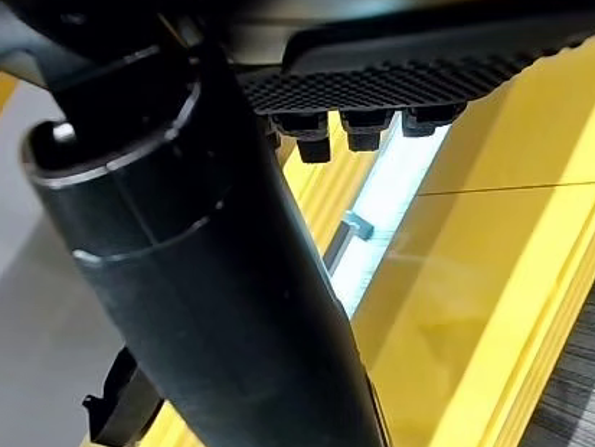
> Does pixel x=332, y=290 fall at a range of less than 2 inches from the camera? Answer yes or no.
No.
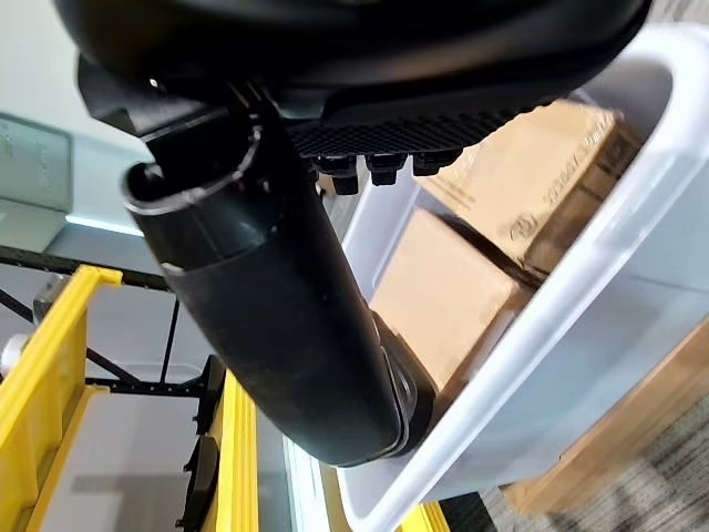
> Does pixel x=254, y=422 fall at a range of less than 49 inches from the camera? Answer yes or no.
Yes.
